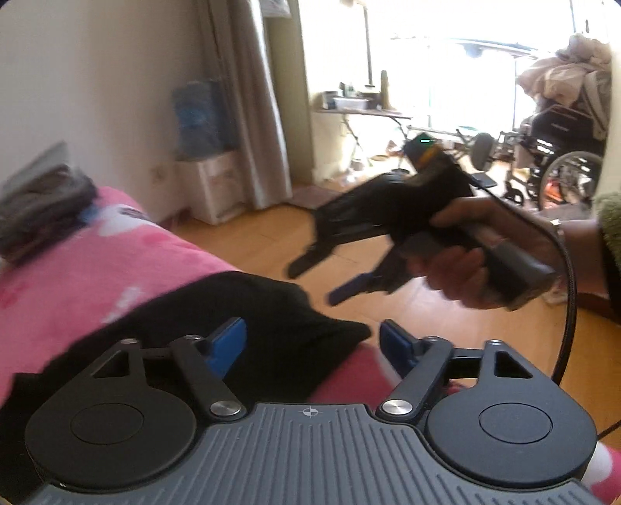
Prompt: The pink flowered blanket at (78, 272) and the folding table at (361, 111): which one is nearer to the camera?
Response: the pink flowered blanket

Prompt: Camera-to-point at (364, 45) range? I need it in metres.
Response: 1.62 meters

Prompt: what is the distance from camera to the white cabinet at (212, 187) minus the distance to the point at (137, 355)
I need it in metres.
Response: 1.30 meters

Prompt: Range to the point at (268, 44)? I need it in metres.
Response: 1.25 meters

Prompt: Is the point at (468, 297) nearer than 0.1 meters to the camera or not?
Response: no

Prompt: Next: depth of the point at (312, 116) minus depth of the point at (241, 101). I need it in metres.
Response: 0.26 meters

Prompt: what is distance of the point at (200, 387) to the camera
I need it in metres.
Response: 0.07 meters

